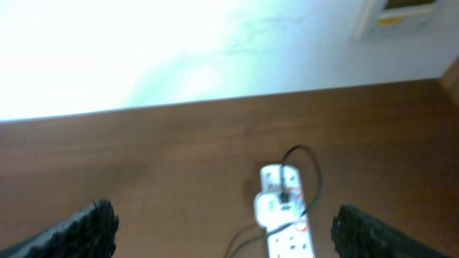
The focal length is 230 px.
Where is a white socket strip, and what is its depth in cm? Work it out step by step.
Location: (289, 243)
Opposite edges: (255, 218), (303, 208)
Span in pixels = √((303 - 255)² + (218 - 208)²) = 49 px
True span ≈ 7.4 cm
Depth = focal length · true span / span in pixels = 230 · 7.4 / 49 = 34.7 cm
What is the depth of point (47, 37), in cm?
40.8
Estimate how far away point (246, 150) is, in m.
0.483
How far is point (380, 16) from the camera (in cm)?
37.6
